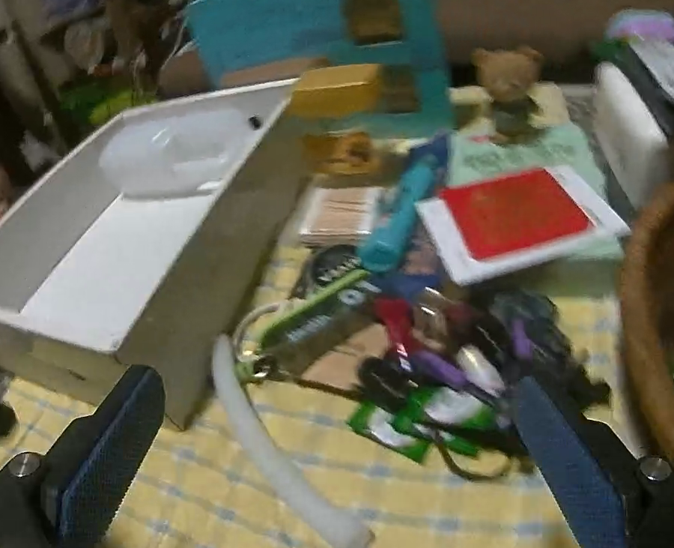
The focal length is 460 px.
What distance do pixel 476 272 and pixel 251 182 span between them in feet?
0.690

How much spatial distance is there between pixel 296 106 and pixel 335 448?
1.038 ft

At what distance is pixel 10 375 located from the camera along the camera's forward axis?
1.305ft

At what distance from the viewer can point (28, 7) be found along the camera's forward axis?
150.8cm

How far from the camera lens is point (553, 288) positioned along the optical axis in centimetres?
31.4

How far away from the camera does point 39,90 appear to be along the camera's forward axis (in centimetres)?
129.1

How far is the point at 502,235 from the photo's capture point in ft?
1.050

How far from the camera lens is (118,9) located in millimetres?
1610

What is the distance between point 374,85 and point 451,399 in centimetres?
29.8

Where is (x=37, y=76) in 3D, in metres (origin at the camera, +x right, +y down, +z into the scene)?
(-1.071, -0.676, 1.270)

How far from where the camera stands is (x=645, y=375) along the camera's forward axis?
0.616 ft

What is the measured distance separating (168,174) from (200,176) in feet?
0.157

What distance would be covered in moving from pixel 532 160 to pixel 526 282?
0.438 feet

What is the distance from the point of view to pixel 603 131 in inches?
16.01

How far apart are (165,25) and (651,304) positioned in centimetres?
153.6

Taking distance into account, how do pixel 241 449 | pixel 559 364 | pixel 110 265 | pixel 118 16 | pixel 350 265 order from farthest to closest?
pixel 118 16 > pixel 110 265 > pixel 350 265 > pixel 241 449 > pixel 559 364

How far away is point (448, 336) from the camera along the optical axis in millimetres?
280

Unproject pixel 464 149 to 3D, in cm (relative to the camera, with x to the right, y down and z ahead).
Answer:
(12.4, -11.9, 42.4)

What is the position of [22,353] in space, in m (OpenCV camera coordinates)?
(-0.272, 0.074, 0.330)

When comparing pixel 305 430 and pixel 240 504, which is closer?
pixel 240 504

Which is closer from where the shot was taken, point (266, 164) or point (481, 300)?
point (481, 300)

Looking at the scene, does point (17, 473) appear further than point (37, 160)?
No

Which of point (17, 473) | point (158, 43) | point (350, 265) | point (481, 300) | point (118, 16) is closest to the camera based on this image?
point (17, 473)
